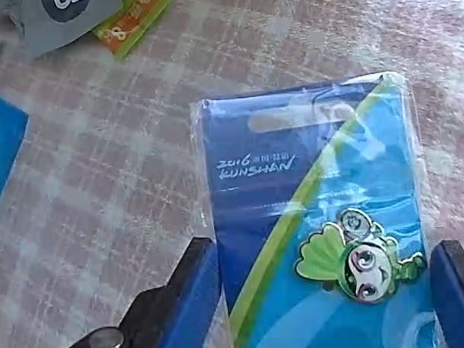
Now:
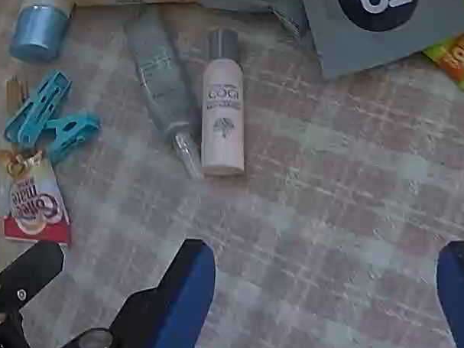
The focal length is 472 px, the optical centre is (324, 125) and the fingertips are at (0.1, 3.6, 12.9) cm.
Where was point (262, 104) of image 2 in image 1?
[5, 84]
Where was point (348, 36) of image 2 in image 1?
[46, 27]
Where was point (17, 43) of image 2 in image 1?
out of view
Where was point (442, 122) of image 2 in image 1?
[100, 84]
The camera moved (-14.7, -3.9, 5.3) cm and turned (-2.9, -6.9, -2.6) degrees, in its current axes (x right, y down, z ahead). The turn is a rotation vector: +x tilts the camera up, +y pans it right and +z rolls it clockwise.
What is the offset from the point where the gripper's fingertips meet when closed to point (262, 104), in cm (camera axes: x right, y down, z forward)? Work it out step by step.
In image 1: (5, 84)
Lens distortion: too large to triangulate
Depth ≈ 22.9 cm
Right of the camera = (x - centre x) * depth / focal length = (262 - 324) * 22.9 / 472 = -3.0 cm
Down from the camera = (y - centre y) * depth / focal length = (104 - 125) * 22.9 / 472 = -1.0 cm
From the fingertips = (right, down, depth) - fingertips = (-3.0, -1.0, 22.9) - (0.1, 3.6, 12.9) = (-3.1, -4.6, 10.0) cm
Between the fingers? no
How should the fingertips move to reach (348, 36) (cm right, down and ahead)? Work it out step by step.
In image 1: (46, 27)
Lens distortion: too large to triangulate
Depth ≈ 20.9 cm
Right of the camera = (x - centre x) * depth / focal length = (348 - 324) * 20.9 / 472 = 1.1 cm
Down from the camera = (y - centre y) * depth / focal length = (36 - 125) * 20.9 / 472 = -3.9 cm
From the fingertips = (right, down, depth) - fingertips = (1.1, -3.9, 20.9) - (0.1, 3.6, 12.9) = (1.0, -7.5, 8.0) cm
Between the fingers? no
